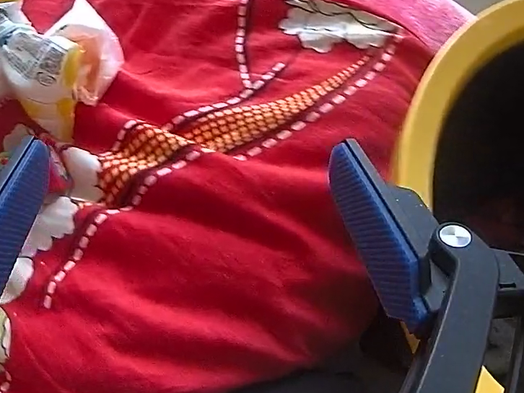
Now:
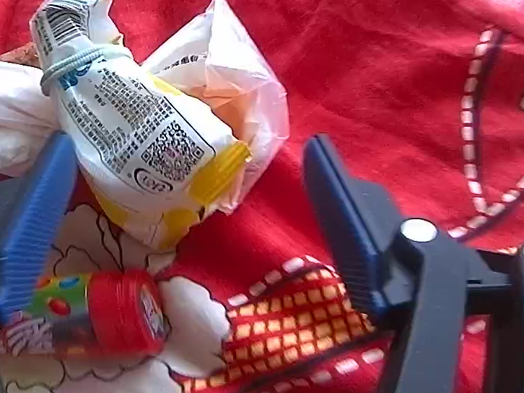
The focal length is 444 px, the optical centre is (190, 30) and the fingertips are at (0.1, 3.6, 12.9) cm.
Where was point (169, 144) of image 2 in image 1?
[50, 56]
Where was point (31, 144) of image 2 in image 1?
out of view
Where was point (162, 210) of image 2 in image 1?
[55, 100]
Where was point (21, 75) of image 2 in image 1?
out of view
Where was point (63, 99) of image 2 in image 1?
[0, 52]
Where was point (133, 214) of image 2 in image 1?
[41, 107]
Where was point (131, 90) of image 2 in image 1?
[32, 40]
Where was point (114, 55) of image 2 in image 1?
[25, 28]
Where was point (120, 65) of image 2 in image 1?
[27, 31]
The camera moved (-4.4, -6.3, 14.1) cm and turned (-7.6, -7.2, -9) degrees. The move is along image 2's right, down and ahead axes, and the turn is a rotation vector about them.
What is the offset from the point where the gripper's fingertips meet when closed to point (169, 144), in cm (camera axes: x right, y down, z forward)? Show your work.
Same point in image 1: (50, 56)
Lens distortion: small
Corrected for the turn = (50, 56) rotated by (7.6, 7.2, 9) degrees = (111, -20)
Parallax in y = -20 - 144 = -164 px
Pixels from centre = -20 - 30 = -50 px
Depth = (focal length * move down - pixels from centre * move ahead) / parallax = (444 * (-6.3) - (-50) * 14.1) / (-164) = (-2797.2 - (-705)) / (-164) = -2092.2 / (-164) = 12.8 cm
Right of the camera = (x - centre x) * depth / focal length = (169 - 190) * 12.8 / 444 = -0.6 cm
Down from the camera = (y - centre y) * depth / focal length = (144 - 30) * 12.8 / 444 = 3.3 cm
Offset = (right, down, depth) - fingertips = (-0.6, 3.3, 12.8) - (0.1, 3.6, 12.9) = (-0.7, -0.3, -0.1) cm
If I closed now, would that point be between the fingertips? yes
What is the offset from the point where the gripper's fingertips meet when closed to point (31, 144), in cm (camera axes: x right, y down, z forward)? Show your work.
Same point in image 1: out of view, so can't triangulate
Estimated depth ≈ 16.4 cm
Right of the camera ≈ -6.3 cm
Down from the camera ≈ 4.5 cm
Offset = (right, down, depth) - fingertips = (-6.3, 4.5, 16.4) - (0.1, 3.6, 12.9) = (-6.4, 0.9, 3.5) cm
If I closed now, would that point be between the fingertips? no
